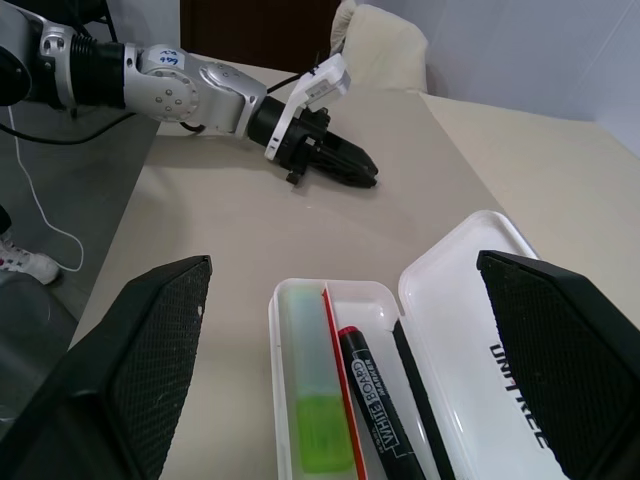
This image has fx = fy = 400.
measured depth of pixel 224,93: 34.0 cm.
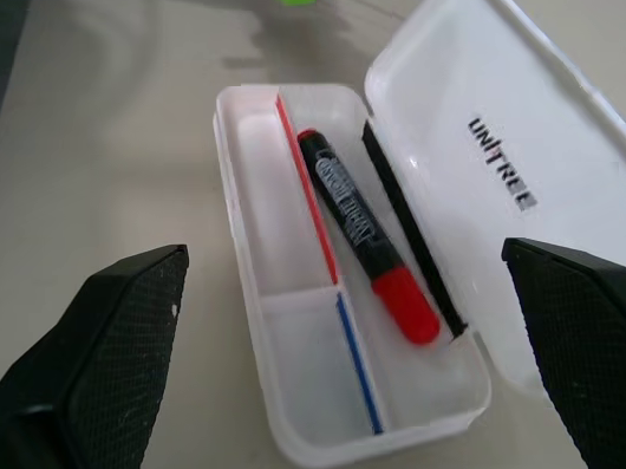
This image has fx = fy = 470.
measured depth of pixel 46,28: 28.0 cm.
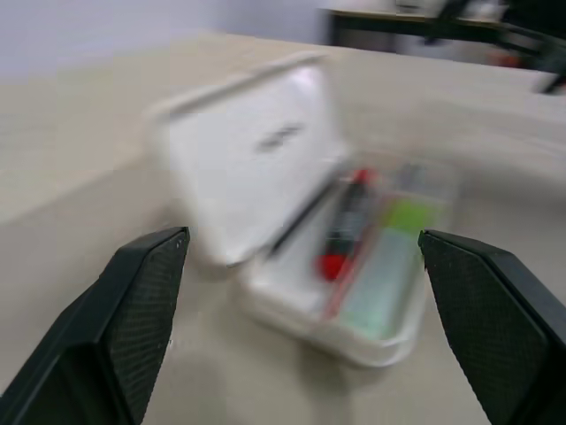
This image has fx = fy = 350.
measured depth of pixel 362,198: 24.5 cm.
